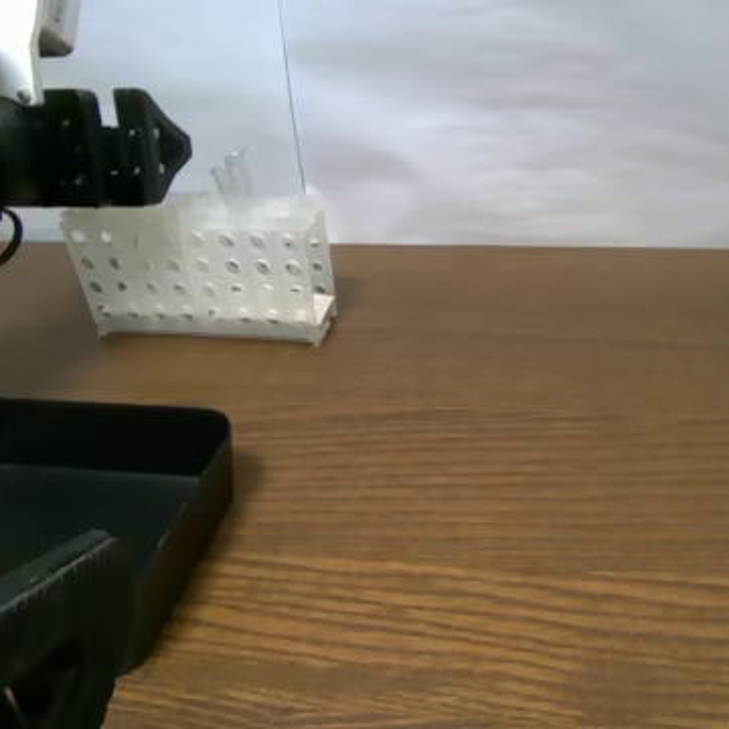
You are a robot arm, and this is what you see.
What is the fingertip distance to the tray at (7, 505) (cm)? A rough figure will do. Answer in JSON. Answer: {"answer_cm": 35}
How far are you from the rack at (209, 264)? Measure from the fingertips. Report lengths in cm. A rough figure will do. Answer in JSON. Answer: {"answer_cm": 41}
